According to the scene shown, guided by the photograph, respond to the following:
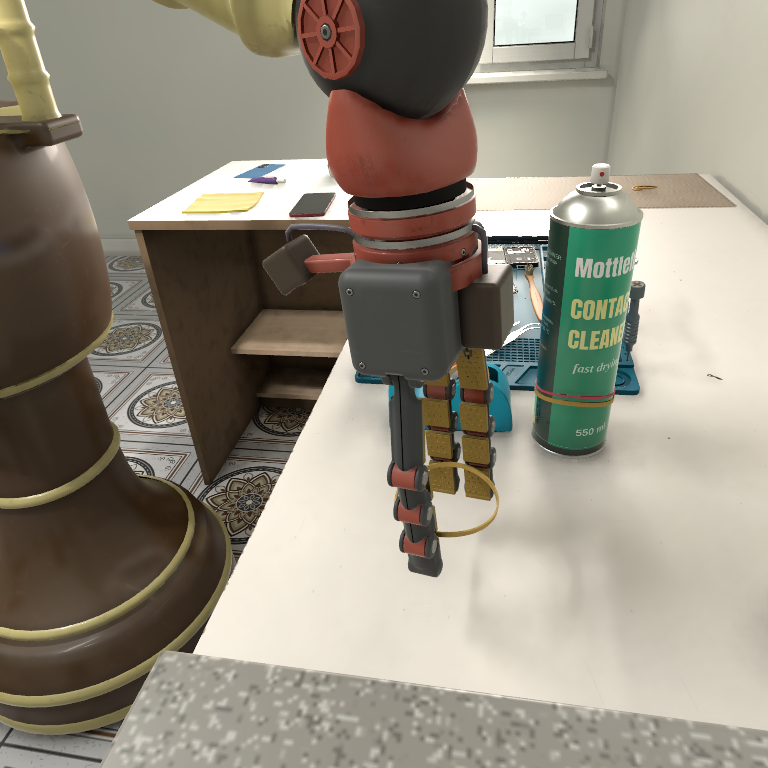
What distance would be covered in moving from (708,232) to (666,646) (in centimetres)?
84.1

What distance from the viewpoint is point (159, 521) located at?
121.6 centimetres

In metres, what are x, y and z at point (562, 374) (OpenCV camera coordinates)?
(0.146, -0.008, 0.499)

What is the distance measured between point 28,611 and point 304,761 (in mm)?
1074

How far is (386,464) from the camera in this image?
54.5cm

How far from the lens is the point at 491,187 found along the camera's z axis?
1.333m

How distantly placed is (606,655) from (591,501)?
0.457 feet

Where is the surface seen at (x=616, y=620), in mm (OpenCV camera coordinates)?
(151, 153, 396)

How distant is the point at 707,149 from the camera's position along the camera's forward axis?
138.1 centimetres

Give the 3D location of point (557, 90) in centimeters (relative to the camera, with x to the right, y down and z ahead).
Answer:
(75.2, -127.2, 264.3)

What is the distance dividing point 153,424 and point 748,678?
6.156ft

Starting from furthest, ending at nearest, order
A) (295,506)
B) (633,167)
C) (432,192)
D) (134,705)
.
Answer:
(633,167), (295,506), (432,192), (134,705)

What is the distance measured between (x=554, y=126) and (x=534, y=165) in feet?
0.598

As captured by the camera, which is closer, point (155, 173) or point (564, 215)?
point (564, 215)

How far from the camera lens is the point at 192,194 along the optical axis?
1.473 meters

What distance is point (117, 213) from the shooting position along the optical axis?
332.6cm

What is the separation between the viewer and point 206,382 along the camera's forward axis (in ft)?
5.390

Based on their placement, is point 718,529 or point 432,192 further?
point 718,529

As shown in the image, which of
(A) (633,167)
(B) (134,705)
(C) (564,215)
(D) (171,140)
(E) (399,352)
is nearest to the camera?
(B) (134,705)

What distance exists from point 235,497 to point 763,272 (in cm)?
130.6

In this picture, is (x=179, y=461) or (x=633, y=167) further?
(x=633, y=167)

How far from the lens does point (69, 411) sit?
1.005 metres

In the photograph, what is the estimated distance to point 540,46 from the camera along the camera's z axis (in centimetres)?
262.3
